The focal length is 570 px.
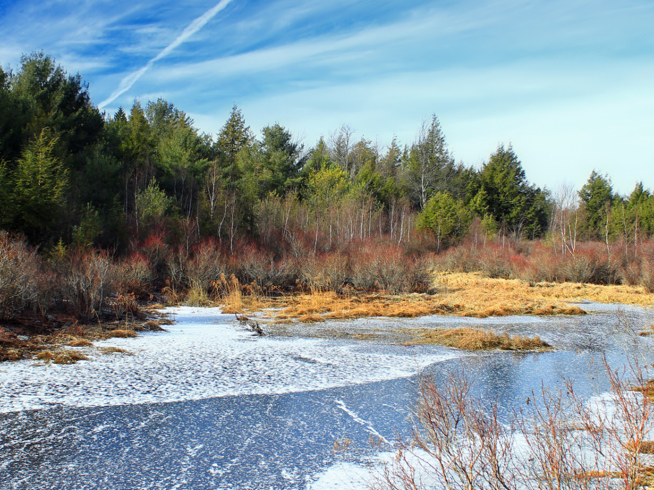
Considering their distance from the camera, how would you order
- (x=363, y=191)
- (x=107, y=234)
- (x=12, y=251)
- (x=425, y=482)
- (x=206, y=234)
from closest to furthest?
(x=425, y=482) → (x=12, y=251) → (x=107, y=234) → (x=206, y=234) → (x=363, y=191)

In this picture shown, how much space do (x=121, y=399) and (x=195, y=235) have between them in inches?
901

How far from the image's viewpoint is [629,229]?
2099 inches

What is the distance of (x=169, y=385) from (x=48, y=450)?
10.1ft

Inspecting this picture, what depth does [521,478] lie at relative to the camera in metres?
4.40

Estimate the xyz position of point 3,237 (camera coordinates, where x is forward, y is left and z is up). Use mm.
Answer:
(15529, 9108, 226)

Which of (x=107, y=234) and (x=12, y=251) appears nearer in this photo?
(x=12, y=251)

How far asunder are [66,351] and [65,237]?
14.1 meters

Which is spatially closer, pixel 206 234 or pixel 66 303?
pixel 66 303

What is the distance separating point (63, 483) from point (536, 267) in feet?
103

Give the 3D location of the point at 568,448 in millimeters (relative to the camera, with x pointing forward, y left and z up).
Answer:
(3708, -1525, -1285)

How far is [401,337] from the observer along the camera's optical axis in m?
14.9

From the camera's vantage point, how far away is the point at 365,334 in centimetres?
1539

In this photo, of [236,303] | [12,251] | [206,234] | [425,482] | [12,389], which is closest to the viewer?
[425,482]

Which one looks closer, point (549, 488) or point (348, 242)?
point (549, 488)

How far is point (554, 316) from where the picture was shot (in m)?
20.0

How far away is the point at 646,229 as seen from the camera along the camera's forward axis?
53.9 metres

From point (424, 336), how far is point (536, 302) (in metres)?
9.78

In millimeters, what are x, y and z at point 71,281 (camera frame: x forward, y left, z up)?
(16311, 7487, -1071)

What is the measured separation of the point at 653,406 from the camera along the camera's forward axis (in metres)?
7.65

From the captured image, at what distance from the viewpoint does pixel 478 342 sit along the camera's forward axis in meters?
13.5

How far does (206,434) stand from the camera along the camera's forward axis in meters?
6.82

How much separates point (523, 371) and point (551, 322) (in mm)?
8486
